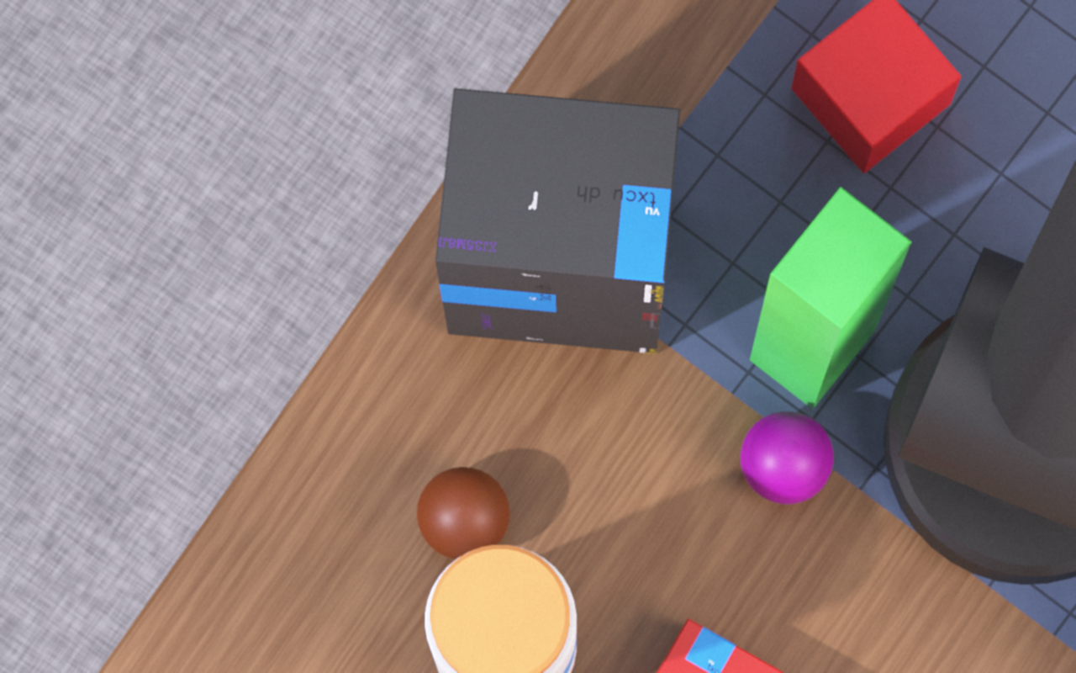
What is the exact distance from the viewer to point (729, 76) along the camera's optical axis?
5.526 ft

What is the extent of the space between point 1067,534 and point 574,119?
0.929 feet

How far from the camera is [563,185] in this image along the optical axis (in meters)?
1.517

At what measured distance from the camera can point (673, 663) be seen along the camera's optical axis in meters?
1.608

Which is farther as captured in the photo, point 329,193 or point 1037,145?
point 329,193

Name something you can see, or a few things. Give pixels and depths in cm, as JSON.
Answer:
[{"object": "jar", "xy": [501, 614], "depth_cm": 151.9}, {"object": "ball", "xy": [787, 458], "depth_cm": 161.2}]

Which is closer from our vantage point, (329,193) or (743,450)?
(743,450)

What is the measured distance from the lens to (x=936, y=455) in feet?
4.978

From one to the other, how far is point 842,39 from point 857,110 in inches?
1.26

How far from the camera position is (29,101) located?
99.38 inches

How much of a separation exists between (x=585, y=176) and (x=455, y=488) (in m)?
0.168

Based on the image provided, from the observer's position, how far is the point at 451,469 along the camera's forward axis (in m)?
1.625

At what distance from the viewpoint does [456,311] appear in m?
1.610

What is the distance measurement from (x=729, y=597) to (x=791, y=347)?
13.0cm

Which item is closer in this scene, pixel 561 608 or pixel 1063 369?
pixel 1063 369

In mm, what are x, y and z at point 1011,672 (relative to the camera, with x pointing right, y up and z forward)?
(203, -144, 1634)

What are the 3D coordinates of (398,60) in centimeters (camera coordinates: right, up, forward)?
(-9.2, 18.3, 252.7)

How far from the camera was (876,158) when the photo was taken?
1.662 m
